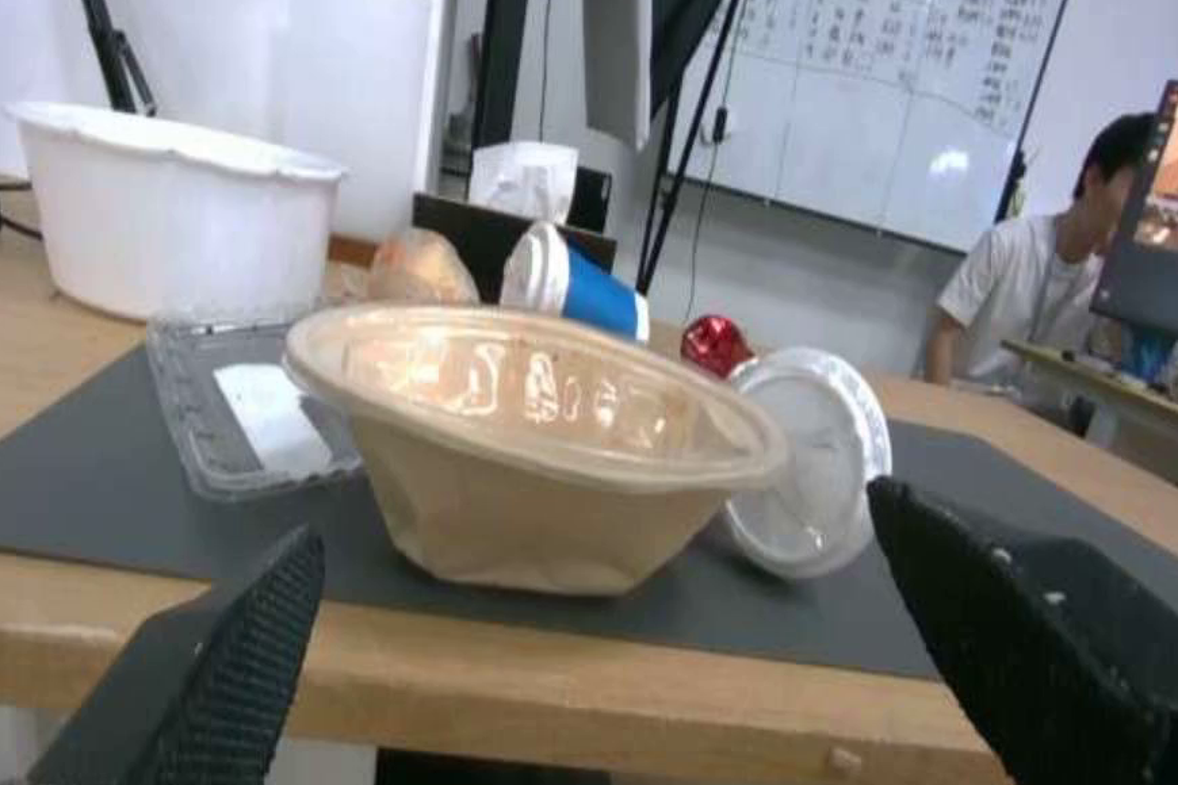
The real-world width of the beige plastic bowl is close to 0.143 m.
